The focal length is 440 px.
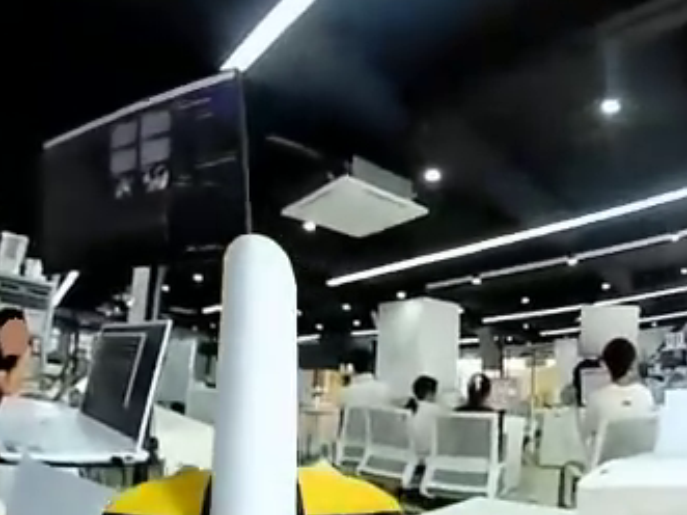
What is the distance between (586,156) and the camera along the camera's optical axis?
318.7 centimetres

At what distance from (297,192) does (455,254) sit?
2.128m

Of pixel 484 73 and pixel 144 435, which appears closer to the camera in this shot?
pixel 144 435

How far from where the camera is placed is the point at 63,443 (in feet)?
1.882

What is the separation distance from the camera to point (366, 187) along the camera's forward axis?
328.1cm

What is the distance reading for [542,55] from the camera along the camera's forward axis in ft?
7.574

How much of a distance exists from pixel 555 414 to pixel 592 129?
3.321m

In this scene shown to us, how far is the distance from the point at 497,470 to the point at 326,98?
101.95 inches

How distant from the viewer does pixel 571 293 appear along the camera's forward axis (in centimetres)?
605.2

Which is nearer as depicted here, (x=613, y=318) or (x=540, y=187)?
(x=613, y=318)

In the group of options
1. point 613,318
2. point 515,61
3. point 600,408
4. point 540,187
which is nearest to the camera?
point 600,408

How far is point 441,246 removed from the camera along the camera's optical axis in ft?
16.148

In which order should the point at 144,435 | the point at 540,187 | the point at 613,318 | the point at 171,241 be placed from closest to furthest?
the point at 144,435, the point at 171,241, the point at 613,318, the point at 540,187

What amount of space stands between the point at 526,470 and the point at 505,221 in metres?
2.810

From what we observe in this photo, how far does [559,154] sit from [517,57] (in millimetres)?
1152

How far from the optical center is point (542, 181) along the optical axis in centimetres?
359.1

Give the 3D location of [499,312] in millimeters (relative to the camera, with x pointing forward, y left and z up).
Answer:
(6303, -2383, -794)

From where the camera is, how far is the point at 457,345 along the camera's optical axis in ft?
20.654

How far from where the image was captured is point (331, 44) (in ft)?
7.742

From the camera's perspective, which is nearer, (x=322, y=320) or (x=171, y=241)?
(x=171, y=241)

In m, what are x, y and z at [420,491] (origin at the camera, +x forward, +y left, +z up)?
(2.538, -0.565, -1.492)

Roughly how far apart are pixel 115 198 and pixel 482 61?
238.0cm

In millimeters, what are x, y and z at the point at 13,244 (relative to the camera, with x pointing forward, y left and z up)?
(3757, 3536, 184)
